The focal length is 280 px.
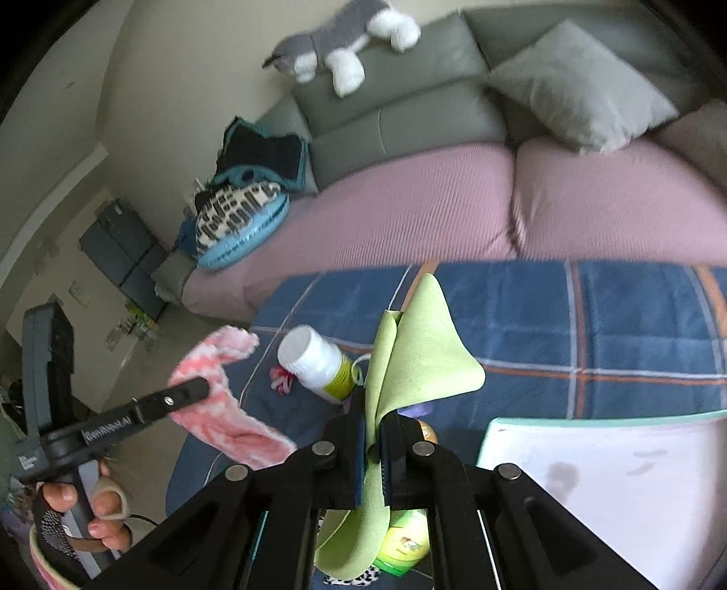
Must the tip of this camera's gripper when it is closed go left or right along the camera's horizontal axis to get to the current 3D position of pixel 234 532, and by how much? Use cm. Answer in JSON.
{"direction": "left", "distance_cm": 3.2}

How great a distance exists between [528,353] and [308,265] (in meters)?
0.507

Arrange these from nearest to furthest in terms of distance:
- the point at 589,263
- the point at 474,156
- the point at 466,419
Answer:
the point at 466,419, the point at 589,263, the point at 474,156

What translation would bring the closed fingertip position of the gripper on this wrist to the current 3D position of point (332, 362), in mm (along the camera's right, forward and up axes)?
(-39, 164, -9)

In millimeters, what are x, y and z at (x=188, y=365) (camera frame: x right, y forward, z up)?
(-140, 184, -35)

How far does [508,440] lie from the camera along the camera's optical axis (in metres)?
0.205

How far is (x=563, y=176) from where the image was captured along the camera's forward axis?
1.248ft

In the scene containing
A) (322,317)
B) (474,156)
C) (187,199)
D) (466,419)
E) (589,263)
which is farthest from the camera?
(187,199)

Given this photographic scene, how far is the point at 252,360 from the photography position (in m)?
0.456

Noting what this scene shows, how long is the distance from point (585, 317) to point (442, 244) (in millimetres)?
271

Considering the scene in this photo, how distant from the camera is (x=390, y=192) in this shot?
2.121ft

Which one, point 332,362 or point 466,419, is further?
point 332,362

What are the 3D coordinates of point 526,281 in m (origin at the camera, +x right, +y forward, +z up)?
(0.192, 0.299, 0.047)

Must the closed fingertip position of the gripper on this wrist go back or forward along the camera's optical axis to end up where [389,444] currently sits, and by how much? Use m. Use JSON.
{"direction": "back", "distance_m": 0.048}

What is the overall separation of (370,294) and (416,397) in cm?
32.2

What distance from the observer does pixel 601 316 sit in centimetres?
22.0

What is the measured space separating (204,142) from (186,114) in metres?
0.288

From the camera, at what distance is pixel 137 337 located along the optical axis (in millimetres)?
3333

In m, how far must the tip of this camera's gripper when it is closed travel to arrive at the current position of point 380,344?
0.026

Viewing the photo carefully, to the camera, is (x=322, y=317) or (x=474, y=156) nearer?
(x=322, y=317)

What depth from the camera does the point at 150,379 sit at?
2.346 m

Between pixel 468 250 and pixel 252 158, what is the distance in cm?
102.0

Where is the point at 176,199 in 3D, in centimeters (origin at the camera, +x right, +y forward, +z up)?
(-187.8, 207.9, 118.0)

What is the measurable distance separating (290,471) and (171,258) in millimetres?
1713

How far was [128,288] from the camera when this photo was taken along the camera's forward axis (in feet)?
9.096

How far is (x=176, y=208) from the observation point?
87.19 inches

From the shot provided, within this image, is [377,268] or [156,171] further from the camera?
[156,171]
